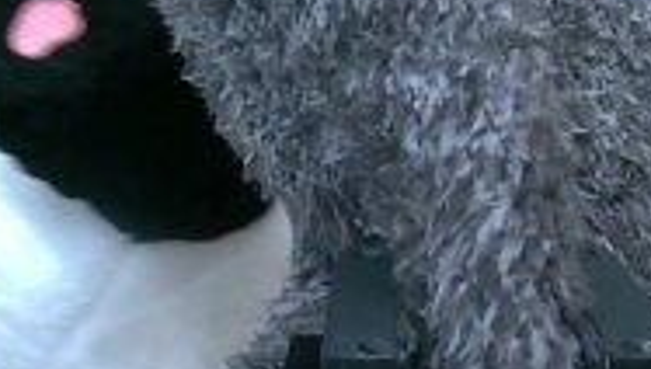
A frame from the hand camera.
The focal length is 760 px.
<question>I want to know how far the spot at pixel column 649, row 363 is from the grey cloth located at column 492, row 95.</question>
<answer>roughly 3.4 cm</answer>
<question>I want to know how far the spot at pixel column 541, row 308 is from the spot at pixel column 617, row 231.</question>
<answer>roughly 4.7 cm</answer>
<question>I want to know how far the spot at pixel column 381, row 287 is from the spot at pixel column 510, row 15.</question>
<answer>roughly 3.5 cm</answer>
